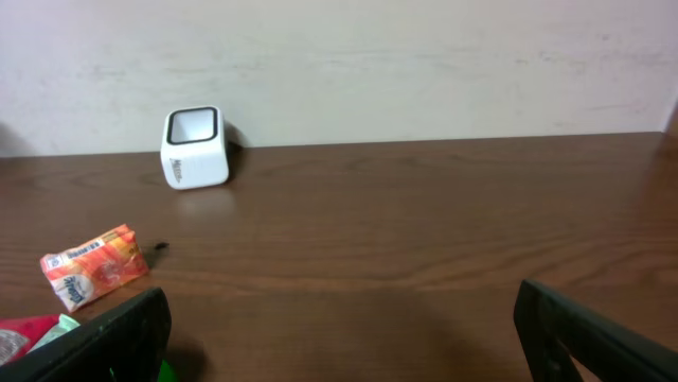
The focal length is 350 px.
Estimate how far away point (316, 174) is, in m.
0.512
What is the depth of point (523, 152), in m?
0.534
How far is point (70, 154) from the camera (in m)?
0.635
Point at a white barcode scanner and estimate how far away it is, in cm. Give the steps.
Location: (194, 137)
Opposite edges: (161, 152), (226, 143)
Size in the image = sqrt((226 - 161)**2 + (152 - 143)**2) = 66 px
Actual size ~ 8.7 cm
Depth = focal length * actual size / size in the image = 350 * 8.7 / 66 = 46.1 cm
